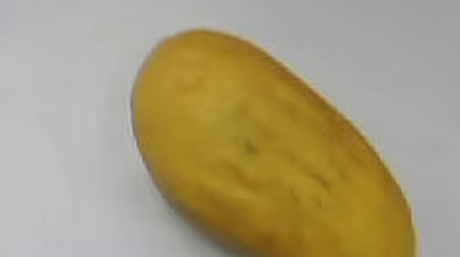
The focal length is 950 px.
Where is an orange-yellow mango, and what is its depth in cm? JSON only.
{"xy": [273, 176], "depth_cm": 29.5}
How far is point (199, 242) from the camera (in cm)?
34.2
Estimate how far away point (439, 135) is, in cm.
35.1
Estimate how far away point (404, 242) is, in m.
0.31
